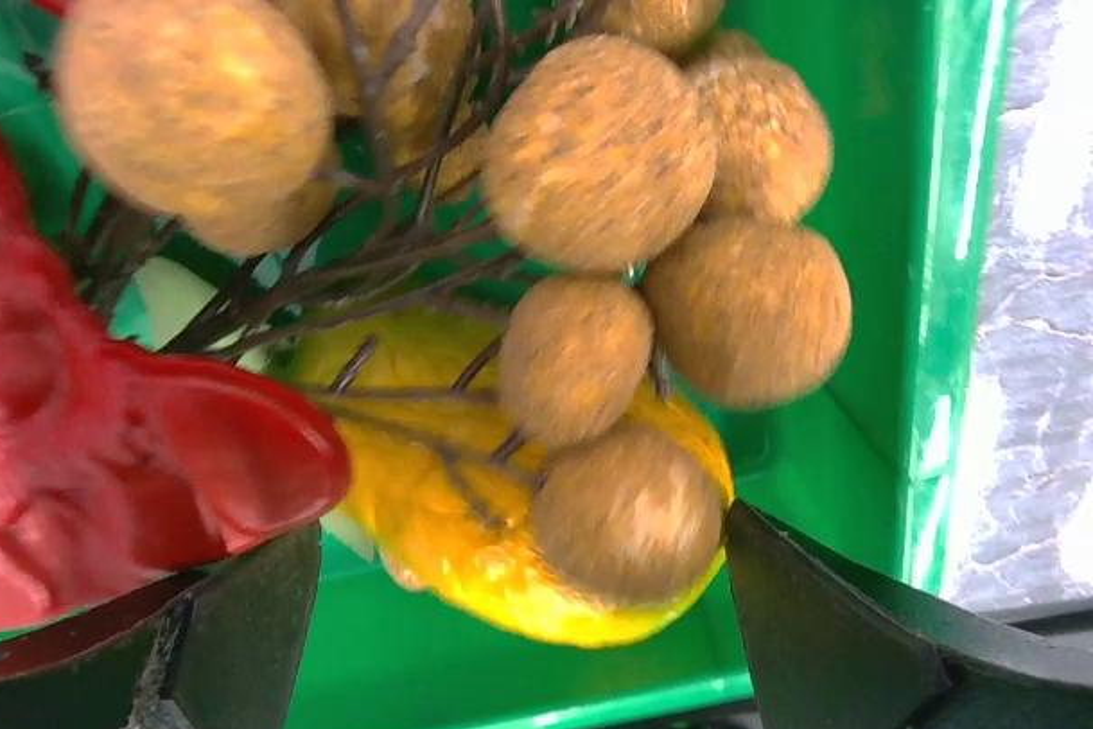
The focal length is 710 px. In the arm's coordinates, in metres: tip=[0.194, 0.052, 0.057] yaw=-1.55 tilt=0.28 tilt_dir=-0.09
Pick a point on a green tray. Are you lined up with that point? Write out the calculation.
Green tray: at (404, 677)
Going straight down, the gripper lands at: (521, 521)
Gap right in the image ≈ -0.032 m
Gap up in the image ≈ -0.060 m
Image right, in the arm's axes = (cos(yaw), sin(yaw)) = (cos(-1.55), sin(-1.55)) = (0.021, -1.000)
Image up, in the arm's axes = (-sin(yaw), cos(yaw)) = (1.000, 0.021)
Move = gap right × image right + gap up × image up = -0.032 × (0.021, -1.000) + (-0.060) × (1.000, 0.021) = (-0.061, 0.031) m
Target = tip + move = (0.194, 0.052) + (-0.061, 0.031) = (0.133, 0.083) m
Distance to move = √((-0.061)² + 0.031²) = 0.068 m
Lined up (within 0.02 m)? 0.068 ≥ 0.02, so no
